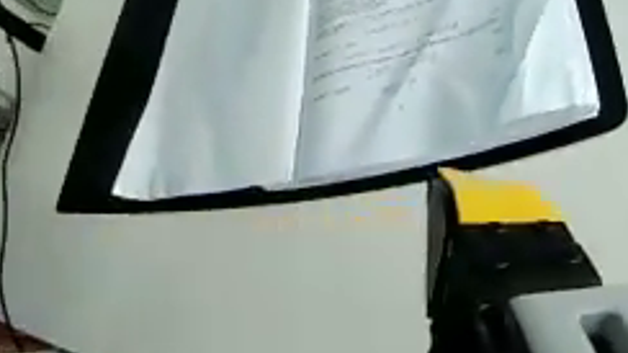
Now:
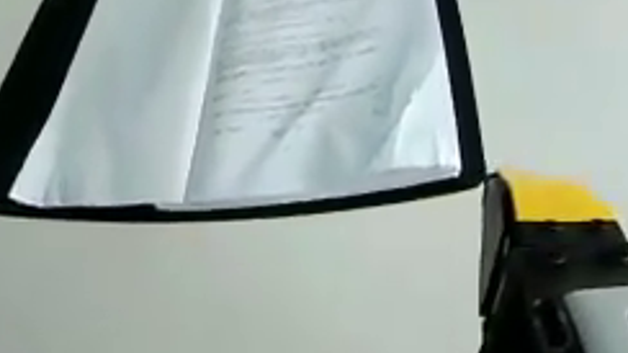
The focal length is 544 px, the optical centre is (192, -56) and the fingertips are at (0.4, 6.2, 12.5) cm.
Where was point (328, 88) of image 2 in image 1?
[440, 30]
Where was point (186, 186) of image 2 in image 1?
[295, 161]
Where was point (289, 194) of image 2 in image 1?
[410, 158]
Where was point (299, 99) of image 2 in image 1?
[410, 46]
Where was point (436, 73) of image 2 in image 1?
out of view
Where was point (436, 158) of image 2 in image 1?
[571, 97]
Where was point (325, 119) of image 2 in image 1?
[440, 67]
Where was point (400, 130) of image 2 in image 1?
[527, 69]
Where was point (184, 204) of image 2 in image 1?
[294, 182]
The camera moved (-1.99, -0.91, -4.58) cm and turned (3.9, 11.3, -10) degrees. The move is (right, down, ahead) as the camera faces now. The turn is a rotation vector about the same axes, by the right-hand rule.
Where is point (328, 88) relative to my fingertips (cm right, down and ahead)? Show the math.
Match in image 1: (440, 30)
Lens distortion: too large to triangulate
Estimated depth: about 36.0 cm
Right of the camera: about 9.4 cm
Down from the camera: about 10.0 cm
Offset = (right, down, depth) - fingertips = (9.4, 10.0, 36.0) - (0.4, 6.2, 12.5) = (9.0, 3.8, 23.5) cm
Is that point where the fingertips would close? no
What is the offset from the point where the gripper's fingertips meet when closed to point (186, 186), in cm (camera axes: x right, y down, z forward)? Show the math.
Match in image 1: (295, 161)
Lens distortion: too large to triangulate
Estimated depth: about 35.5 cm
Right of the camera: about -0.4 cm
Down from the camera: about 17.0 cm
Offset = (right, down, depth) - fingertips = (-0.4, 17.0, 35.5) - (0.4, 6.2, 12.5) = (-0.8, 10.8, 23.0) cm
Is that point where the fingertips would close? no
